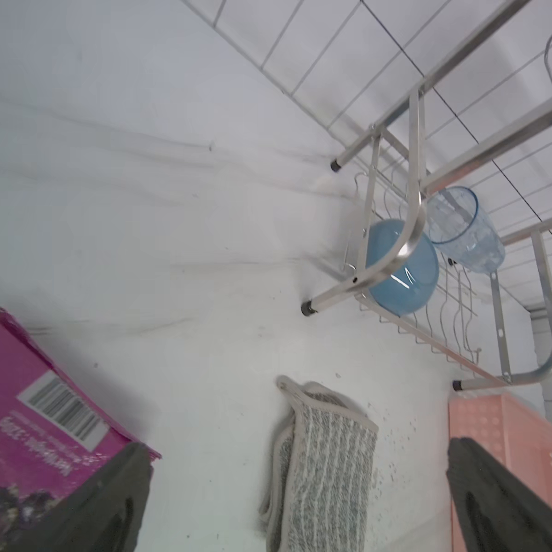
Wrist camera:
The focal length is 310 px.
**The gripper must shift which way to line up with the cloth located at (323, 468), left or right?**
Right

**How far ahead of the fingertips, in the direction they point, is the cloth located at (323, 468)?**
~5.4 inches

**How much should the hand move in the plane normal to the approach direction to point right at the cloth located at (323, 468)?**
Right: 1.8 inches, down: 8.7 inches

